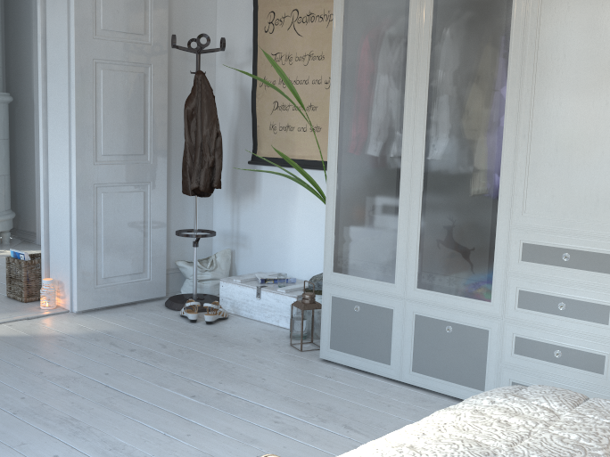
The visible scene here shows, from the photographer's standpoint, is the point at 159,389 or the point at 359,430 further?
the point at 159,389

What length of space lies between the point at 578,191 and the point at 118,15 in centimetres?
288

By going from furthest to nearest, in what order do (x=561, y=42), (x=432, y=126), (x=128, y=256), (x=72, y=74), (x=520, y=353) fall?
(x=432, y=126), (x=128, y=256), (x=72, y=74), (x=520, y=353), (x=561, y=42)

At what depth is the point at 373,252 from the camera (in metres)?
5.99

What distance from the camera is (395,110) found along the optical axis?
633 cm

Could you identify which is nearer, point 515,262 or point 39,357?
point 515,262

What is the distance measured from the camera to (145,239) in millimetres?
4938

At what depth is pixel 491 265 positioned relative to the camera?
5.96 meters

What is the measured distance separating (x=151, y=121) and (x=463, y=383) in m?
2.57

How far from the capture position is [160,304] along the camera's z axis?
4.97m

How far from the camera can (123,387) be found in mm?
3404

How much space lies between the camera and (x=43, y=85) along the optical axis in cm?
468

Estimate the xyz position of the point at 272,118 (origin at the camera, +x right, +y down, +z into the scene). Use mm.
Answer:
(-205, -693, 4971)

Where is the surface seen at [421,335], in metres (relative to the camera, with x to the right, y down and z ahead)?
(0.51, 0.47, 3.50)

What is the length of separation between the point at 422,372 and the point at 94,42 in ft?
8.59

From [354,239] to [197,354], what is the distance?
268 cm

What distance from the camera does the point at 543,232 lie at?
10.1 feet

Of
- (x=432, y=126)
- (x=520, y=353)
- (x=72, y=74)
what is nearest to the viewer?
(x=520, y=353)

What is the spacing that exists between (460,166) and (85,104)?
9.03 feet

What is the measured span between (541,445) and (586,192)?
1.76m

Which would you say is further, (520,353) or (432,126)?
(432,126)

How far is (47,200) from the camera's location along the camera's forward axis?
4785 mm

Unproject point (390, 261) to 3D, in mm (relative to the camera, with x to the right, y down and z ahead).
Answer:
(669, 261, 6244)
